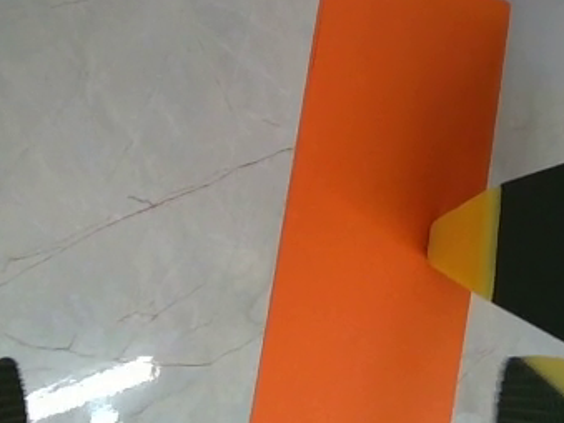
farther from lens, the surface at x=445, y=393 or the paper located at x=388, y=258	surface at x=445, y=393
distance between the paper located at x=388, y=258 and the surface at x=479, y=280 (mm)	41
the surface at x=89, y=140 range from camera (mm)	151
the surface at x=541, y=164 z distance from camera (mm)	310
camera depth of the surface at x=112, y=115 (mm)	154
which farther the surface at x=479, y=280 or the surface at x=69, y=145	surface at x=479, y=280
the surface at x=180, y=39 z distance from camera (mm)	163
